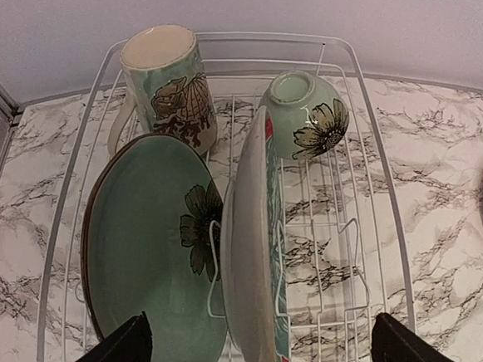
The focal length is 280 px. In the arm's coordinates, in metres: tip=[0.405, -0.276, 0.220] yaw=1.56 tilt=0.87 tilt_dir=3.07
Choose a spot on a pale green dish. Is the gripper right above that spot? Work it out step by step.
Pale green dish: pixel (155, 201)
Where the gripper would land: (260, 333)
Error right in the image ~ -0.071 m
Error up in the image ~ 0.085 m
Image right, in the arm's axes = (cos(yaw), sin(yaw)) = (cos(1.56), sin(1.56)) = (0.011, 1.000)
Image up, in the arm's axes = (-sin(yaw), cos(yaw)) = (-1.000, 0.011)
Move = error right * image right + error up * image up = -0.071 * (0.011, 1.000) + 0.085 * (-1.000, 0.011) = (-0.086, -0.070) m
Goal = tip + move = (0.405, -0.276) + (-0.086, -0.070) = (0.319, -0.346) m
Distance to move = sqrt((-0.086)**2 + (-0.070)**2) = 0.111 m
Lined up (within 0.02 m)? 0.111 >= 0.02, so no
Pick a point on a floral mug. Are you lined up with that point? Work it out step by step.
Floral mug: pixel (168, 93)
Where the gripper would land: (260, 333)
Error right in the image ~ -0.076 m
Error up in the image ~ 0.187 m
Image right, in the arm's axes = (cos(yaw), sin(yaw)) = (cos(1.56), sin(1.56)) = (0.011, 1.000)
Image up, in the arm's axes = (-sin(yaw), cos(yaw)) = (-1.000, 0.011)
Move = error right * image right + error up * image up = -0.076 * (0.011, 1.000) + 0.187 * (-1.000, 0.011) = (-0.188, -0.074) m
Goal = tip + move = (0.405, -0.276) + (-0.188, -0.074) = (0.217, -0.350) m
Distance to move = sqrt((-0.188)**2 + (-0.074)**2) = 0.202 m
Lined up (within 0.02 m)? 0.202 >= 0.02, so no
